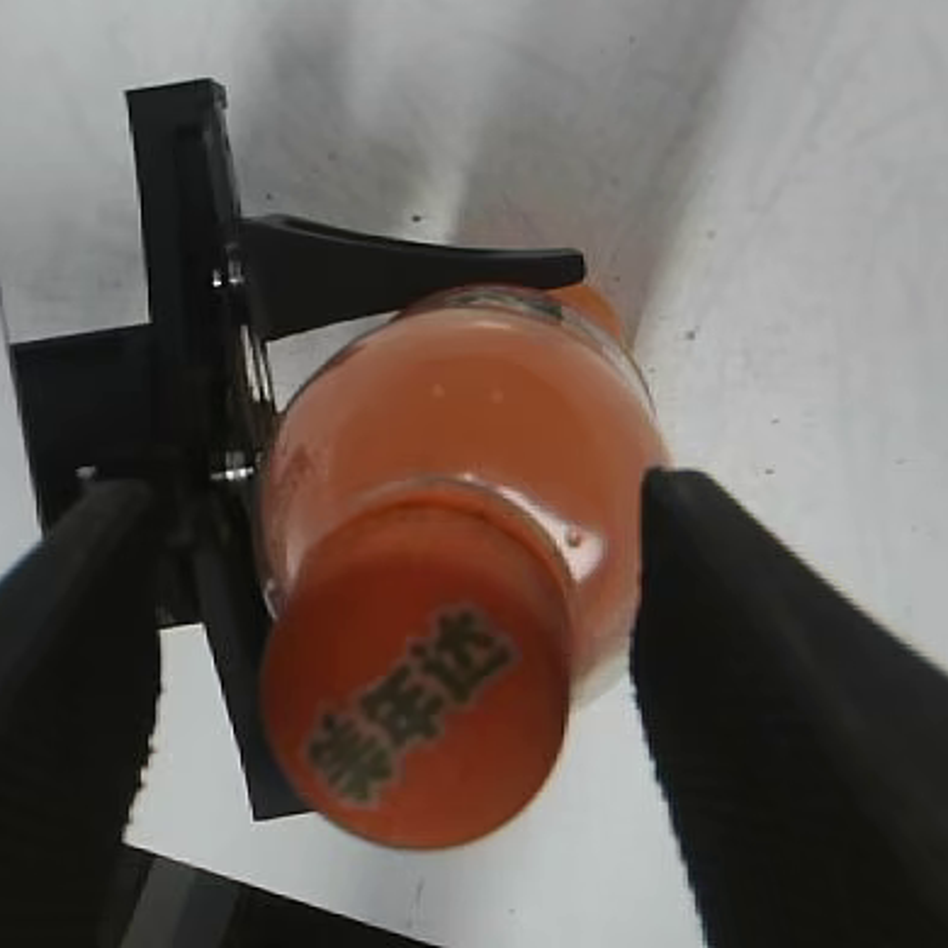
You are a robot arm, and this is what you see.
The distance from the fingertips to the cap seen at <419, 674> is 1.4 cm.
The arm's lateral step to align the jaws with the bottle is 0.7 cm to the right.
The approach-axis offset between the TCP and the bottle is 2.2 cm.
